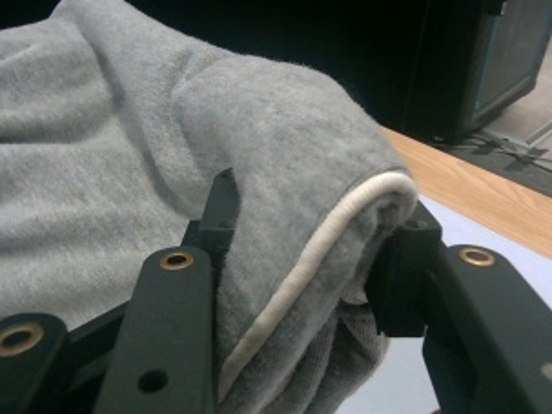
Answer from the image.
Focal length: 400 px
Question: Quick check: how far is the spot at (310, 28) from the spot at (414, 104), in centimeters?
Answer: ~46.8 centimeters

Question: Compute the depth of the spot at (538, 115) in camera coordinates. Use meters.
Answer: 1.763 meters from the camera.

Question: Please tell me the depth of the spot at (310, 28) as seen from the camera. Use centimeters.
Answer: I'd say 133.2 centimeters.

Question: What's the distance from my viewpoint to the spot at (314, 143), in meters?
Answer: 0.079 meters.

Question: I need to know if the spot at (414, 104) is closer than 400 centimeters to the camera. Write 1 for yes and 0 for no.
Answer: 1

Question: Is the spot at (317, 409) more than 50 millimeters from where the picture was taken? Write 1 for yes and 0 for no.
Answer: 1

